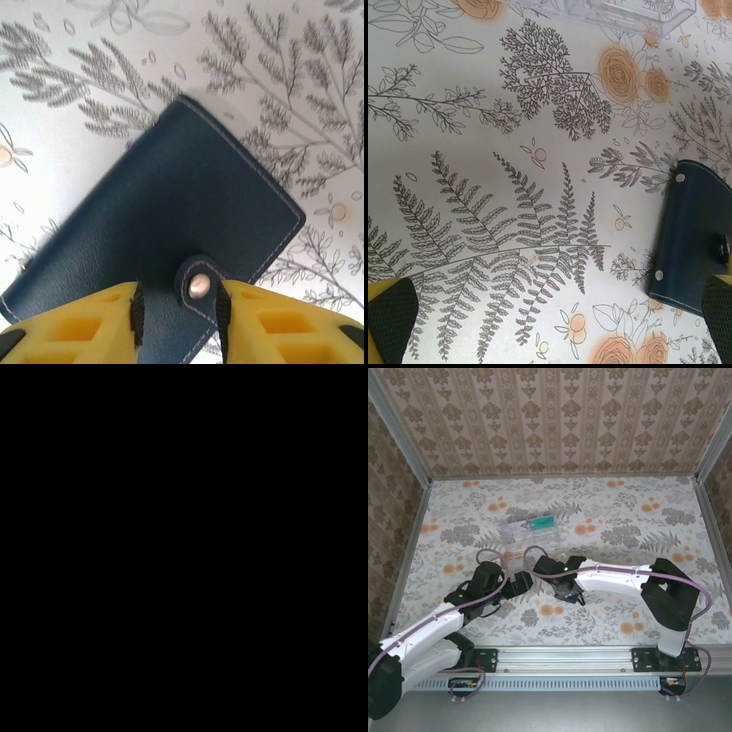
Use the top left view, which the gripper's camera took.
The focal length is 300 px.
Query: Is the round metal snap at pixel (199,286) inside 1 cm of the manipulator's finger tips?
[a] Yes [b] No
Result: b
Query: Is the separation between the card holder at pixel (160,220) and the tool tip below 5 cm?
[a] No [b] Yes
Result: b
